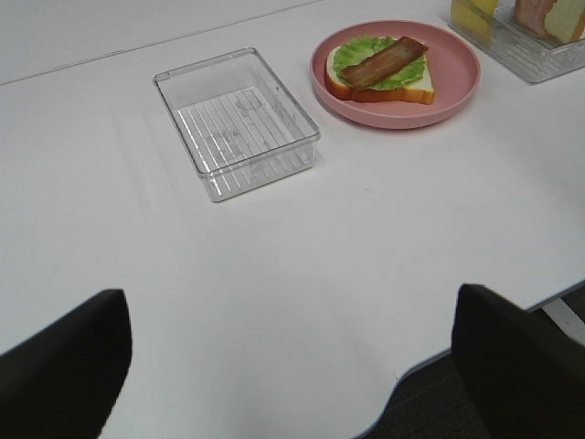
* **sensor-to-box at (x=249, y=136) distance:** 53.8 cm
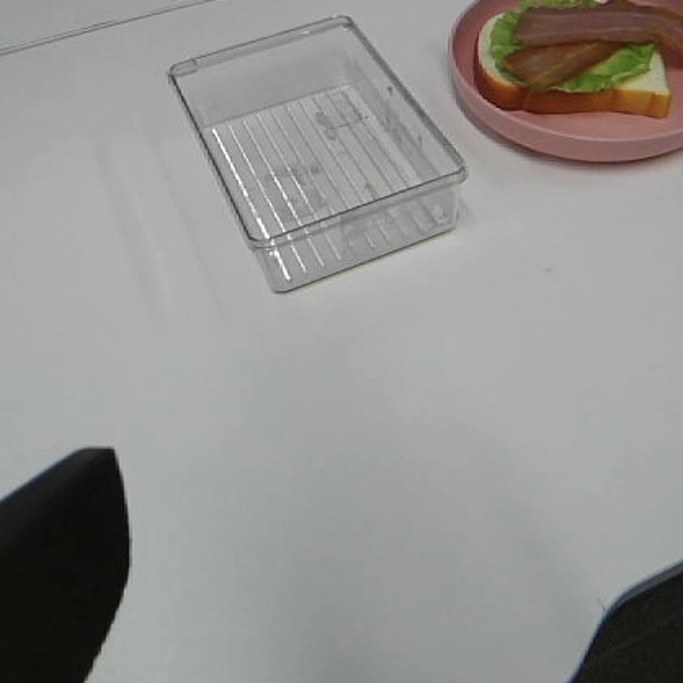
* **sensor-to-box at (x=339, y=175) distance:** 53.8 cm
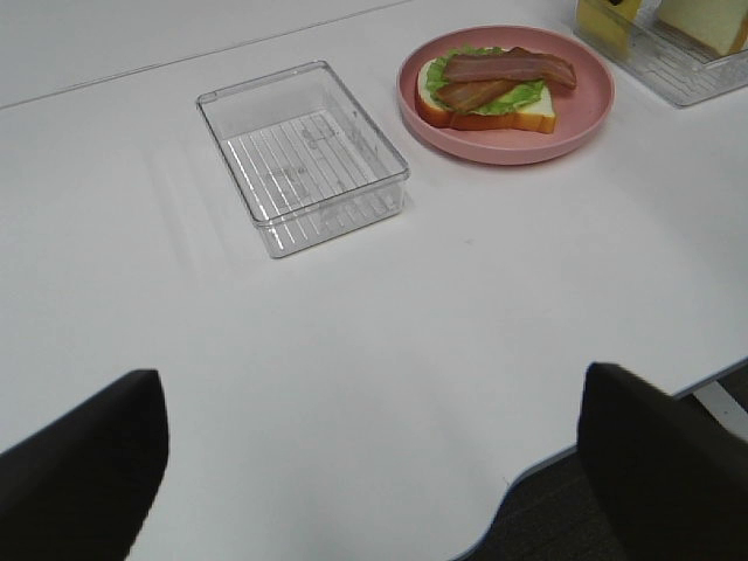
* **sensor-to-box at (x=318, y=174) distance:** 53.8 cm
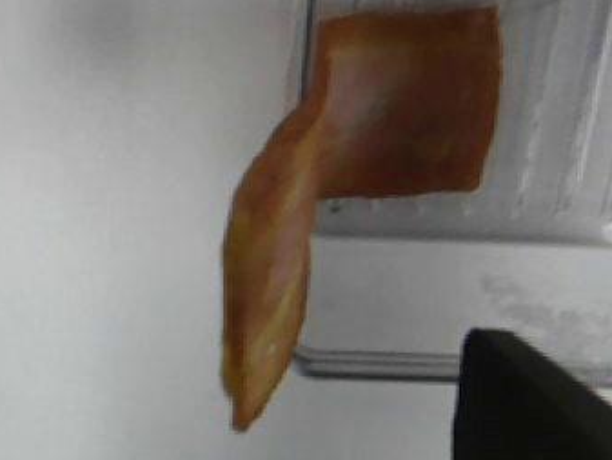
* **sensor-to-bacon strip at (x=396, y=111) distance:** 20.5 cm
